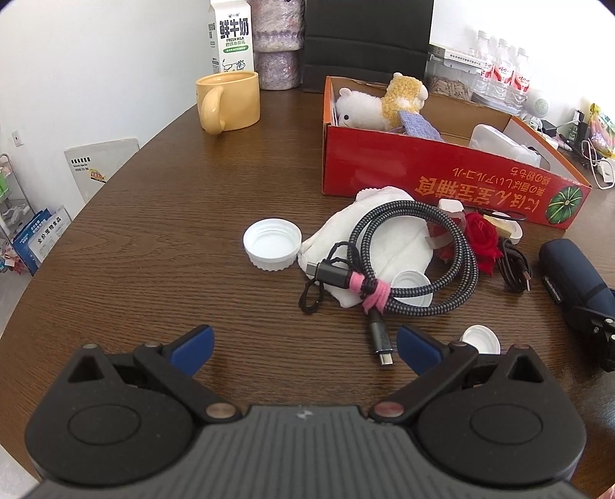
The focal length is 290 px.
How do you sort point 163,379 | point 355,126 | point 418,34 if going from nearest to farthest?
1. point 163,379
2. point 355,126
3. point 418,34

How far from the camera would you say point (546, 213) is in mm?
242

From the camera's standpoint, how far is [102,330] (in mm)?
161

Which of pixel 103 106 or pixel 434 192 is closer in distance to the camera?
pixel 434 192

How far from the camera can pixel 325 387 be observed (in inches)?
5.78

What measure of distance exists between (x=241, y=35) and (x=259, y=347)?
56.1 cm

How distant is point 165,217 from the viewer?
24.4 centimetres

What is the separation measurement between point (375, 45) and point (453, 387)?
610 mm

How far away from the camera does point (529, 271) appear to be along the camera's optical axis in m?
0.192

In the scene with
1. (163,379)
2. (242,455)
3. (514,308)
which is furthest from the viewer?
(514,308)

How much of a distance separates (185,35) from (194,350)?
2.610 ft

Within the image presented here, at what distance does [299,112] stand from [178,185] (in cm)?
26.2

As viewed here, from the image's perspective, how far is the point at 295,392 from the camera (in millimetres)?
144

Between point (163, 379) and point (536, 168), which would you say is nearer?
point (163, 379)

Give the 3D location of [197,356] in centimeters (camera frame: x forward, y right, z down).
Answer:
(11.3, -4.7, 4.3)

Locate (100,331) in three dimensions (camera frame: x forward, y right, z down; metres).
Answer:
(0.160, -0.145, 0.053)

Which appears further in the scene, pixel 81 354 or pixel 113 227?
pixel 113 227

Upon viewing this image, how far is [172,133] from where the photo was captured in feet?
1.284

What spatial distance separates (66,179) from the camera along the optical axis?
900 millimetres

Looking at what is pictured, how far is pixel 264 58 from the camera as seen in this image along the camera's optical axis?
1.643 feet

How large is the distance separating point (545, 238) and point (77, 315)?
1.505 ft

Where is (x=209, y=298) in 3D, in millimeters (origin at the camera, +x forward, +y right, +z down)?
(185, -65, 29)

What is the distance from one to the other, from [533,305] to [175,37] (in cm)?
89.6
